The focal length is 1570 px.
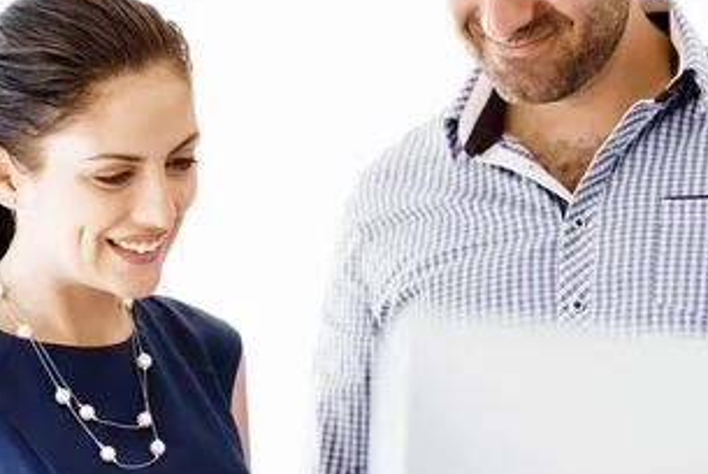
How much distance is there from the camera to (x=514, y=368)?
87cm

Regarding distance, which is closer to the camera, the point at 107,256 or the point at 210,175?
the point at 107,256

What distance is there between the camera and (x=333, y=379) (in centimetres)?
200

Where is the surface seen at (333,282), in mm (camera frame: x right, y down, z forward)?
(-28, 60, 2069)

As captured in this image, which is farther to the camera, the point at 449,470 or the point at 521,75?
the point at 521,75

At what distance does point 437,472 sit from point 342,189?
2974mm

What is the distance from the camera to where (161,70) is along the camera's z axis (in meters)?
1.80

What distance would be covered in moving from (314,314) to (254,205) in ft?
1.02

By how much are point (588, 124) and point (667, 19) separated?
206 millimetres

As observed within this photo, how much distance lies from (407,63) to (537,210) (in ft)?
6.22

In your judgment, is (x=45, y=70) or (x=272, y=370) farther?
(x=272, y=370)

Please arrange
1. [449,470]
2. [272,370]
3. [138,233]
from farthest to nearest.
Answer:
[272,370]
[138,233]
[449,470]

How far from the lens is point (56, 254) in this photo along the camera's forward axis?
1780mm

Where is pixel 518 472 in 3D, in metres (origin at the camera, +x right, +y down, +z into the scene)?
(0.09, 0.13, 0.86)

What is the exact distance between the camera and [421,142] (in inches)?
80.2

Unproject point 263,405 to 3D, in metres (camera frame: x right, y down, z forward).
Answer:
(-0.22, 0.41, 3.83)

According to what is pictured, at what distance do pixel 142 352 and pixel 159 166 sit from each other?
0.27 metres

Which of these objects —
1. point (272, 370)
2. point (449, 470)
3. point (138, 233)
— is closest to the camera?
point (449, 470)

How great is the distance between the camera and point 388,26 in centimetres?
377

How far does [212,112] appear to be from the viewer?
393 cm

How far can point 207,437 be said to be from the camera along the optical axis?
1866 millimetres

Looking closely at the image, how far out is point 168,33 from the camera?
1848mm

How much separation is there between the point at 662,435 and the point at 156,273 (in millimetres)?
979
